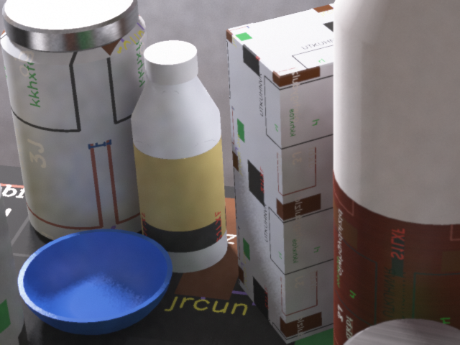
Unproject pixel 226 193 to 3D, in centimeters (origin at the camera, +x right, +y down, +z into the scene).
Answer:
(-0.2, 1.4, 81.8)

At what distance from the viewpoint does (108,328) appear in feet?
2.22

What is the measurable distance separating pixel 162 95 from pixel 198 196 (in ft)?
0.22

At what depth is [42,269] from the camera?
2.382 ft

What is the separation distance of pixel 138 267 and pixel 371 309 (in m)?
0.22

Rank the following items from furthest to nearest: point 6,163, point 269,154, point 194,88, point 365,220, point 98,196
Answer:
point 6,163
point 98,196
point 194,88
point 269,154
point 365,220

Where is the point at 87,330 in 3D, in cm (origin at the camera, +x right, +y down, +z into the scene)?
(-7.8, 8.7, 67.6)

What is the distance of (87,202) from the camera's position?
0.75 meters

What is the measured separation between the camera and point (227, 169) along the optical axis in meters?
1.05

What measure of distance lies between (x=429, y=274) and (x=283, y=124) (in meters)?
0.12

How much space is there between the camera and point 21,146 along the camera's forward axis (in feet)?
2.46

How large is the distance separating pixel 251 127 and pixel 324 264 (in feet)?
0.28

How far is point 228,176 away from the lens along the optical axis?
3.473ft

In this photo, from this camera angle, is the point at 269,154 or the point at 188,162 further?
the point at 188,162

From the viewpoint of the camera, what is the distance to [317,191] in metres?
0.64

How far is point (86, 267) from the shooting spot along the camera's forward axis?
740 millimetres

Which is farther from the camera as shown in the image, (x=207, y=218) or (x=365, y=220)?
(x=207, y=218)
